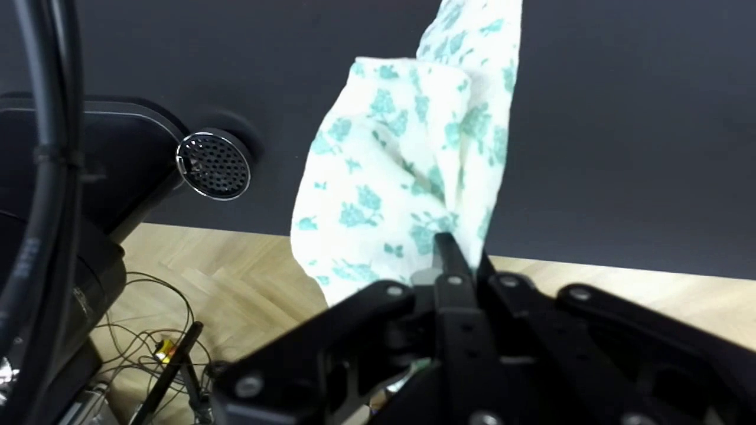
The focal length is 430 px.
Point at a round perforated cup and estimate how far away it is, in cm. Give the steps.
Position in the image: (214, 158)
Opposite edges: (176, 164), (250, 164)
Apparent size = 250 - 176 = 74 px
Actual size ≈ 9.2 cm
Distance = focal length * actual size / apparent size = 430 * 9.2 / 74 = 53.5 cm
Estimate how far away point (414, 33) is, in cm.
43.4
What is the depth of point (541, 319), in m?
0.103
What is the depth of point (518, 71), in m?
0.445
